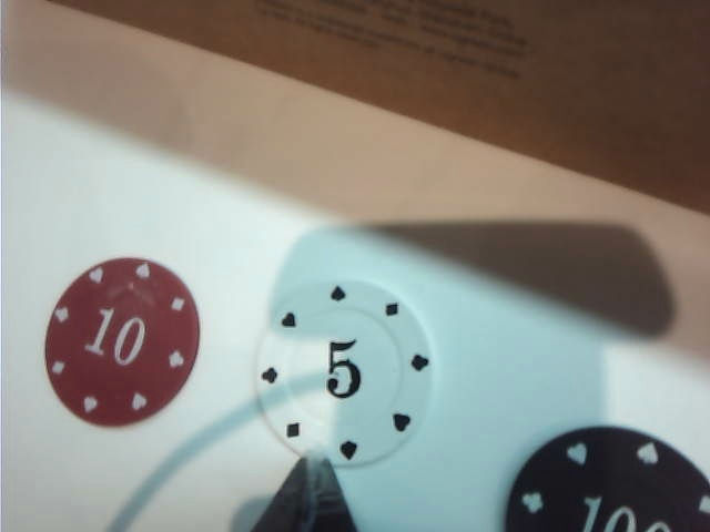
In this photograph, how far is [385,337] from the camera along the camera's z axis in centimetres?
10.8

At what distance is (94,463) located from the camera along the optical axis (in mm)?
116

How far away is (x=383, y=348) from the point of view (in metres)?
0.108

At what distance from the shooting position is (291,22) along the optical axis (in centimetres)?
10.2

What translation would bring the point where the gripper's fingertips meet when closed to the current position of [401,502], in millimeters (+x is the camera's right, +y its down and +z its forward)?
(17, 11, 7)

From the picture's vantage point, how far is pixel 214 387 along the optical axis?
114mm

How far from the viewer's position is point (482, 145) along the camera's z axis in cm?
11.2

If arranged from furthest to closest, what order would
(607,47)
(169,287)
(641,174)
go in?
(169,287)
(641,174)
(607,47)

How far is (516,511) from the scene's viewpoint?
98mm

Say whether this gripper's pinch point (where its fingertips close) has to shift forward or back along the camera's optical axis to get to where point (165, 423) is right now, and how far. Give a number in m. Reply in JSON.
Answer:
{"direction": "forward", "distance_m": 0.019}

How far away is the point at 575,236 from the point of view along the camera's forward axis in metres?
0.105

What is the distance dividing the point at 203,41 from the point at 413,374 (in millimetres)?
96

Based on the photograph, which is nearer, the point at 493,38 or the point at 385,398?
the point at 493,38

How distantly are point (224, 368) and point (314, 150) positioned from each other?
54 mm

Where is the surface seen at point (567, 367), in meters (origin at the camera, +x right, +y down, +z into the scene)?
(0.041, 0.021, 0.101)

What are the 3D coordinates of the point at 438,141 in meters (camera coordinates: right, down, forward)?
(0.017, -0.028, 0.114)

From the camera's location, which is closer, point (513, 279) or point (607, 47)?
point (607, 47)

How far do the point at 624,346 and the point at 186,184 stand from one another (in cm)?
10.4

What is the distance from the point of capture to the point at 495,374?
10.3 centimetres

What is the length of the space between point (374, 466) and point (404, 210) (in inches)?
2.16

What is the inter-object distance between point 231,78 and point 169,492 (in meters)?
0.099

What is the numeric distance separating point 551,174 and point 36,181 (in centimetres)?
12.8

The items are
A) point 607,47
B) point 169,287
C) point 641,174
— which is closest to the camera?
point 607,47

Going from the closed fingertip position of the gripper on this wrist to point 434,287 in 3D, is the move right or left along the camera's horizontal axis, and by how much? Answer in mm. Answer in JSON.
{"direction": "right", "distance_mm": 25}

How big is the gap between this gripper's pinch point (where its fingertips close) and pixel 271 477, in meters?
0.018

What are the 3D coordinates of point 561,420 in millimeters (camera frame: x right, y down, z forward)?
(39, 31, 100)
